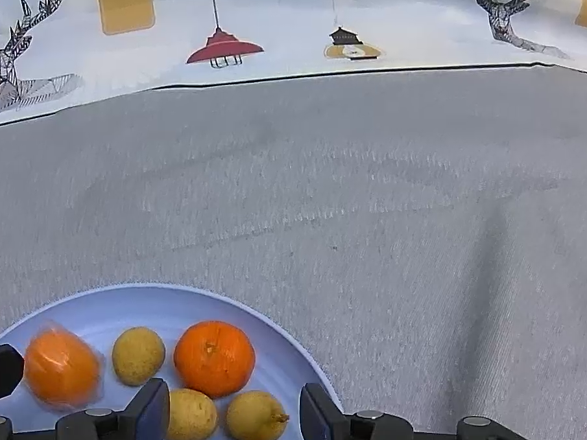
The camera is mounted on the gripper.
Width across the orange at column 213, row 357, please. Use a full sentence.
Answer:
The orange at column 213, row 357 measures 1.5 inches across.
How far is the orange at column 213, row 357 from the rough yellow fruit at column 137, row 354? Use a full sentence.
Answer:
The distance from the orange at column 213, row 357 to the rough yellow fruit at column 137, row 354 is 1.6 inches.
